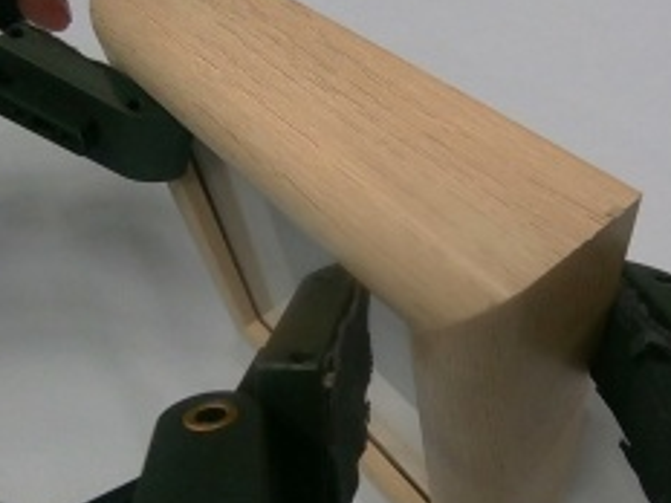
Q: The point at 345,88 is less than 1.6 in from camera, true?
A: No.
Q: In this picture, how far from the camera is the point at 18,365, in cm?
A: 23.2
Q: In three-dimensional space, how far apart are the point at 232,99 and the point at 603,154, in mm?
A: 197
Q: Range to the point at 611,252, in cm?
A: 7.8
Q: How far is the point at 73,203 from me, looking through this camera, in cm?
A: 28.9
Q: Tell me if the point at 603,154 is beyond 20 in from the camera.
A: No.
